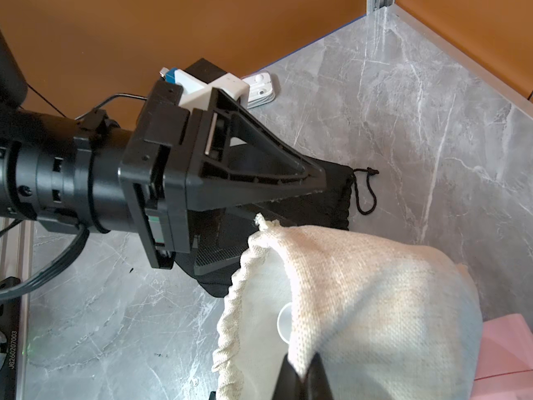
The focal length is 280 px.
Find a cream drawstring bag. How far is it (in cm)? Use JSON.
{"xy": [386, 313], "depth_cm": 9.7}
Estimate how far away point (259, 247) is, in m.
0.114
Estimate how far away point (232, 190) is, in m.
0.131
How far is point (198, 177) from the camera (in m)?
0.122
